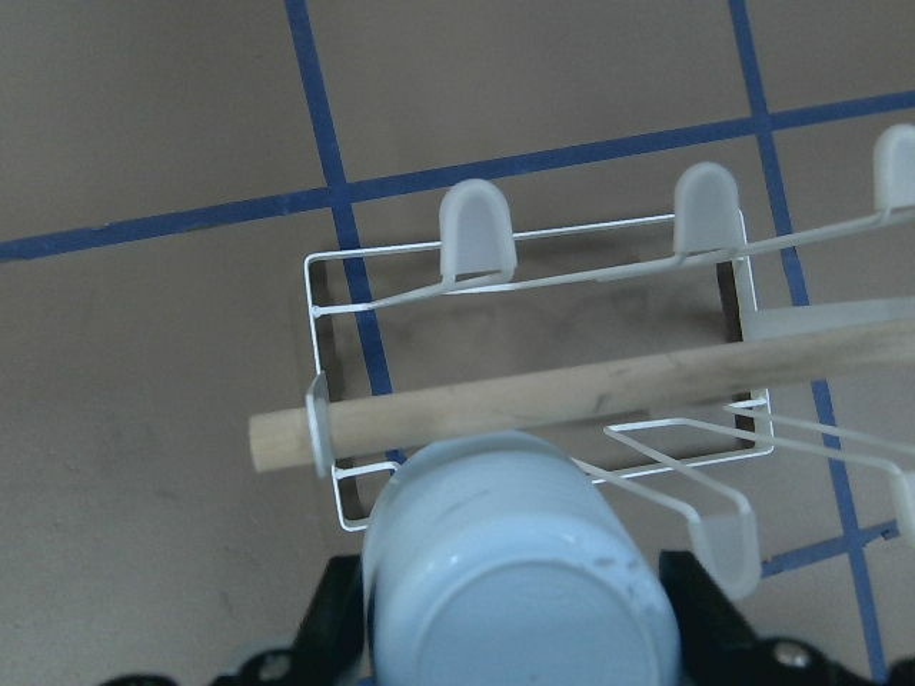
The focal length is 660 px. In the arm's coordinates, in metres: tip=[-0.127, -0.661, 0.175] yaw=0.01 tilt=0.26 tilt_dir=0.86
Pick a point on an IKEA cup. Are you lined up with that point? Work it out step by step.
IKEA cup: at (515, 573)
Going straight down, the gripper lands at: (509, 582)
Error right in the picture ≈ -0.006 m
Error up in the picture ≈ 0.010 m
Picture right, in the arm's axes = (cos(yaw), sin(yaw)) = (cos(0.01), sin(0.01)) = (1.000, 0.010)
Picture up, in the arm's axes = (-sin(yaw), cos(yaw)) = (-0.010, 1.000)
Move = error right × picture right + error up × picture up = -0.006 × (1.000, 0.010) + 0.010 × (-0.010, 1.000) = (-0.006, 0.010) m
Target = tip + move = (-0.127, -0.661) + (-0.006, 0.010) = (-0.133, -0.651) m
Length of the move = √((-0.006)² + 0.010²) = 0.012 m
Lined up (within 0.02 m)? 0.012 < 0.02, so yes
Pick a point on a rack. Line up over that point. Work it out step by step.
Rack: at (501, 236)
Going straight down, the gripper lands at: (509, 582)
Error right in the picture ≈ 0.004 m
Error up in the picture ≈ 0.087 m
Picture right, in the arm's axes = (cos(yaw), sin(yaw)) = (cos(0.01), sin(0.01)) = (1.000, 0.010)
Picture up, in the arm's axes = (-sin(yaw), cos(yaw)) = (-0.010, 1.000)
Move = error right × picture right + error up × picture up = 0.004 × (1.000, 0.010) + 0.087 × (-0.010, 1.000) = (0.003, 0.087) m
Target = tip + move = (-0.127, -0.661) + (0.003, 0.087) = (-0.124, -0.574) m
Length of the move = √(0.003² + 0.087²) = 0.087 m
Already lined up (within 0.02 m)? 0.087 ≥ 0.02, so no
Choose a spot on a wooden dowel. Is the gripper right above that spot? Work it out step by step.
Wooden dowel: at (572, 393)
Going straight down, the gripper lands at: (509, 582)
Error right in the picture ≈ 0.017 m
Error up in the picture ≈ 0.045 m
Picture right, in the arm's axes = (cos(yaw), sin(yaw)) = (cos(0.01), sin(0.01)) = (1.000, 0.010)
Picture up, in the arm's axes = (-sin(yaw), cos(yaw)) = (-0.010, 1.000)
Move = error right × picture right + error up × picture up = 0.017 × (1.000, 0.010) + 0.045 × (-0.010, 1.000) = (0.017, 0.045) m
Target = tip + move = (-0.127, -0.661) + (0.017, 0.045) = (-0.110, -0.616) m
Length of the move = √(0.017² + 0.045²) = 0.048 m
Lined up (within 0.02 m)? 0.048 ≥ 0.02, so no
